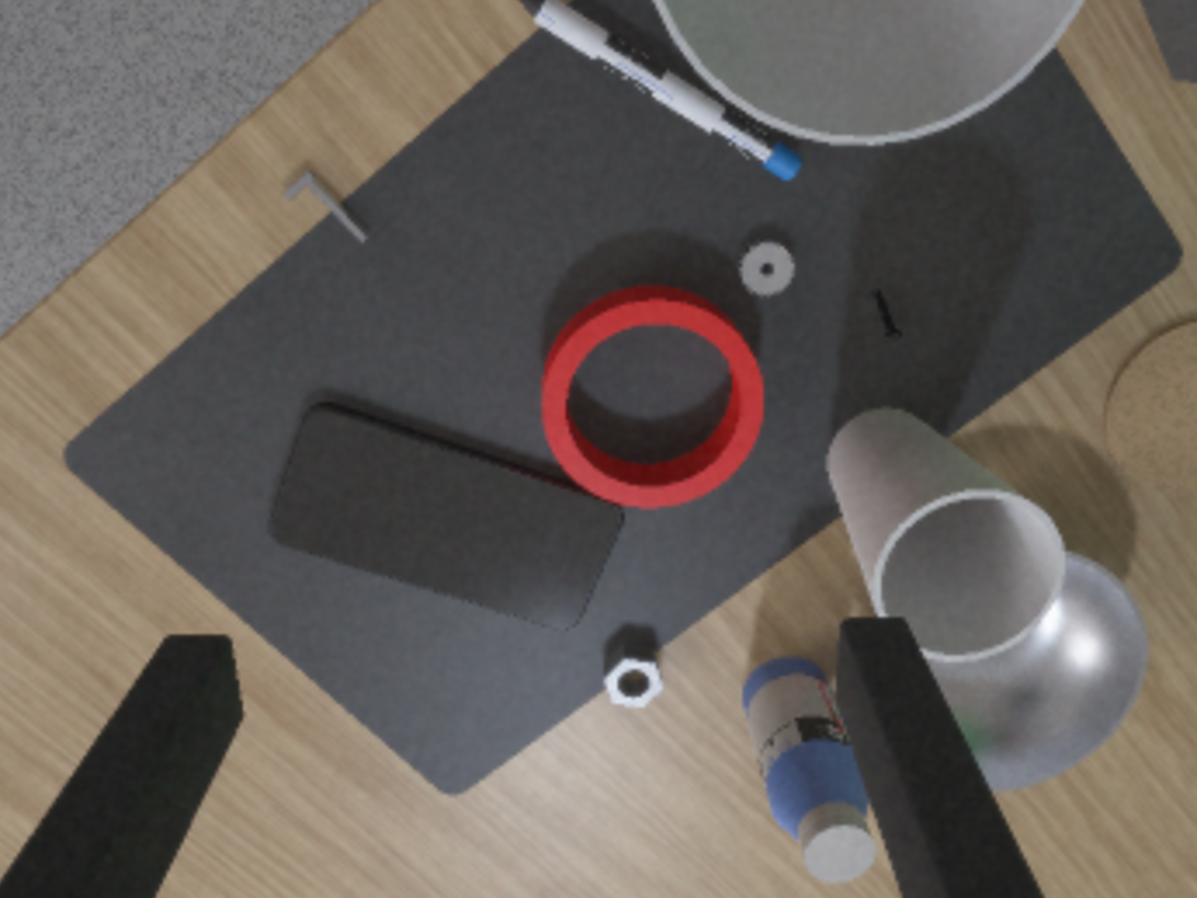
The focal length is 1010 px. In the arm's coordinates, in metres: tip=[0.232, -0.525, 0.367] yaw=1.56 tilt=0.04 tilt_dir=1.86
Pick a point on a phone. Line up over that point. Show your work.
Phone: pixel (442, 518)
Where the gripper would land: (549, 229)
Gap right in the image: about -0.054 m
Gap up in the image: about -0.132 m
Image right, in the arm's axes = (cos(yaw), sin(yaw)) = (cos(1.56), sin(1.56)) = (0.011, 1.000)
Image up, in the arm's axes = (-sin(yaw), cos(yaw)) = (-1.000, 0.011)
Move = gap right * image right + gap up * image up = -0.054 * (0.011, 1.000) + (-0.132) * (-1.000, 0.011) = (0.131, -0.055) m
Target = tip + move = (0.232, -0.525) + (0.131, -0.055) = (0.363, -0.580) m
Length of the move = sqrt(0.131^2 + (-0.055)^2) = 0.142 m
Lined up before the move (within 0.02 m)? 0.142 >= 0.02, so no
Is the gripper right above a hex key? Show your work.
Hex key: pixel (327, 199)
Where the gripper would land: (549, 229)
Gap right in the image: about -0.091 m
Gap up in the image: about 0.015 m
Image right, in the arm's axes = (cos(yaw), sin(yaw)) = (cos(1.56), sin(1.56)) = (0.011, 1.000)
Image up, in the arm's axes = (-sin(yaw), cos(yaw)) = (-1.000, 0.011)
Move = gap right * image right + gap up * image up = -0.091 * (0.011, 1.000) + 0.015 * (-1.000, 0.011) = (-0.016, -0.091) m
Target = tip + move = (0.232, -0.525) + (-0.016, -0.091) = (0.216, -0.616) m
Length of the move = sqrt((-0.016)^2 + (-0.091)^2) = 0.092 m
Lined up (within 0.02 m)? 0.092 >= 0.02, so no
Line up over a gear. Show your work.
Gear: pixel (758, 261)
Where the gripper would land: (549, 229)
Gap right in the image: about 0.088 m
Gap up in the image: about -0.015 m
Image right, in the arm's axes = (cos(yaw), sin(yaw)) = (cos(1.56), sin(1.56)) = (0.011, 1.000)
Image up, in the arm's axes = (-sin(yaw), cos(yaw)) = (-1.000, 0.011)
Move = gap right * image right + gap up * image up = 0.088 * (0.011, 1.000) + (-0.015) * (-1.000, 0.011) = (0.016, 0.088) m
Target = tip + move = (0.232, -0.525) + (0.016, 0.088) = (0.248, -0.437) m
Length of the move = sqrt(0.016^2 + 0.088^2) = 0.089 m
Lined up before the move (within 0.02 m)? 0.089 >= 0.02, so no
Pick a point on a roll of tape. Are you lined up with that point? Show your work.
Roll of tape: pixel (664, 473)
Where the gripper would land: (549, 229)
Gap right in the image: about 0.048 m
Gap up in the image: about -0.111 m
Image right, in the arm's axes = (cos(yaw), sin(yaw)) = (cos(1.56), sin(1.56)) = (0.011, 1.000)
Image up, in the arm's axes = (-sin(yaw), cos(yaw)) = (-1.000, 0.011)
Move = gap right * image right + gap up * image up = 0.048 * (0.011, 1.000) + (-0.111) * (-1.000, 0.011) = (0.112, 0.047) m
Target = tip + move = (0.232, -0.525) + (0.112, 0.047) = (0.344, -0.478) m
Length of the move = sqrt(0.112^2 + 0.047^2) = 0.121 m
Lined up (within 0.02 m)? 0.121 >= 0.02, so no
